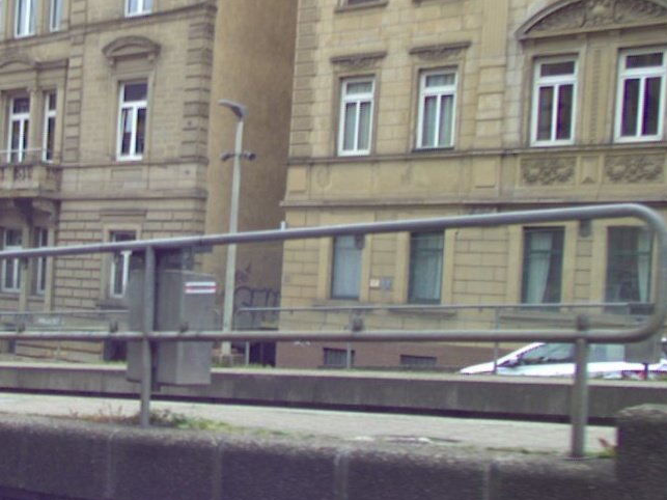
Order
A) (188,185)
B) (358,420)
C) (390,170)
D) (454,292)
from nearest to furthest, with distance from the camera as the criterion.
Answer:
(454,292)
(358,420)
(390,170)
(188,185)

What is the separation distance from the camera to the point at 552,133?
23.6 metres

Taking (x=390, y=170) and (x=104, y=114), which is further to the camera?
(x=104, y=114)

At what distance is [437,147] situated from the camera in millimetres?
24830

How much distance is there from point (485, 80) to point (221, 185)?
7954 mm

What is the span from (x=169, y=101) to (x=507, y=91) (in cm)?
913

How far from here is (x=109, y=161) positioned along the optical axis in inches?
1148

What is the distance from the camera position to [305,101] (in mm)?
26208

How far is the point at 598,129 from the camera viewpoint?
2306 centimetres

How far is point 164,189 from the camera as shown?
92.3ft

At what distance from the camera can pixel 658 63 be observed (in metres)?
26.7

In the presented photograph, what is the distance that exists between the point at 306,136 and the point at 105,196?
648 centimetres

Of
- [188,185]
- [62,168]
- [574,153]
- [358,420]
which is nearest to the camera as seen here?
[358,420]

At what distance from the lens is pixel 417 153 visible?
24.9 metres

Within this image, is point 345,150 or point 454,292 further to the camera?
point 345,150

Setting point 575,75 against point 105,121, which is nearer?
point 575,75

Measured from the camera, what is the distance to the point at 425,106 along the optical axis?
25.2 m

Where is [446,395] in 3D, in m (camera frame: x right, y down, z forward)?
(1.26, 1.65, 12.58)

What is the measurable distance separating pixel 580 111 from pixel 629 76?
16.3ft

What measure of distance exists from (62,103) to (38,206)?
3219mm

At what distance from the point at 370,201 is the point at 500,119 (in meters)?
3.32

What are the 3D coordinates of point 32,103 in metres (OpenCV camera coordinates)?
(-9.10, -4.43, 30.83)

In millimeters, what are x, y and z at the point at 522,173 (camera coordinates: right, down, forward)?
(3830, -1547, 23666)
